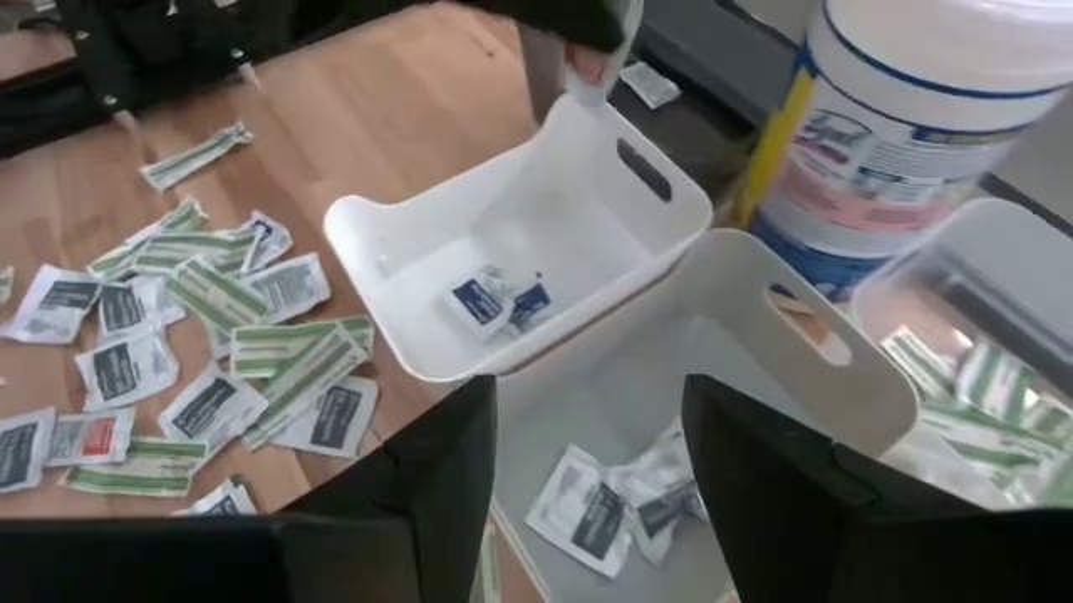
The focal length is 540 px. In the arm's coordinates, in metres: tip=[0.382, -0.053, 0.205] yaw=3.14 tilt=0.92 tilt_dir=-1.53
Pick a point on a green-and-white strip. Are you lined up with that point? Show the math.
Green-and-white strip: at (228, 304)
Spot straight below the gripper: (591, 546)
Gap right in the image ≈ -0.237 m
Gap up in the image ≈ 0.149 m
Image right, in the arm's axes = (cos(yaw), sin(yaw)) = (cos(3.14), sin(3.14)) = (-1.000, 0.002)
Image up, in the arm's axes = (-sin(yaw), cos(yaw)) = (-0.002, -1.000)
Move = gap right × image right + gap up × image up = -0.237 × (-1.000, 0.002) + 0.149 × (-0.002, -1.000) = (0.237, -0.149) m
Target = tip + move = (0.382, -0.053) + (0.237, -0.149) = (0.619, -0.202) m
Length of the move = √(0.237² + (-0.149)²) = 0.280 m
Lined up (within 0.02 m)? 0.280 ≥ 0.02, so no
